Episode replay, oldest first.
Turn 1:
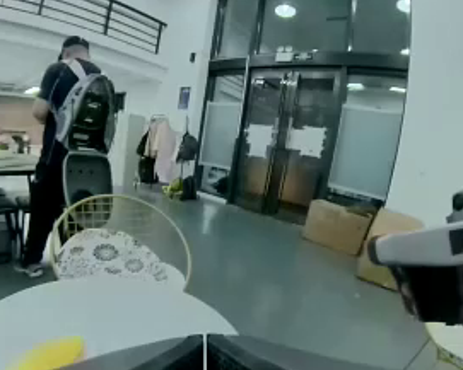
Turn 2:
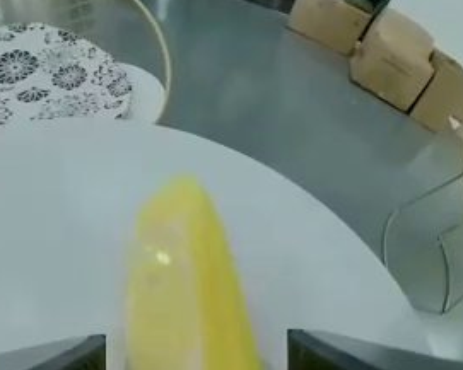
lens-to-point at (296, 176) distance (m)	1.46
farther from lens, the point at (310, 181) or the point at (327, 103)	point at (327, 103)
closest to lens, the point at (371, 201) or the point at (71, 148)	point at (71, 148)
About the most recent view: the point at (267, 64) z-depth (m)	2.15
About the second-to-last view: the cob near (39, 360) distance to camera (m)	0.25
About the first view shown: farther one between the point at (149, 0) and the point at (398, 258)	point at (149, 0)
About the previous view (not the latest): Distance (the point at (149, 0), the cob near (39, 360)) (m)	6.50
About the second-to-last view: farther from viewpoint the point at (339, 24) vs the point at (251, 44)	point at (251, 44)
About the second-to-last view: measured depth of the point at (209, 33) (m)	4.94
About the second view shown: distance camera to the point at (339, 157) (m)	1.66
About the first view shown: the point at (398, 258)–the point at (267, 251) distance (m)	2.89
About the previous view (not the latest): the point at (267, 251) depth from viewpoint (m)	2.97
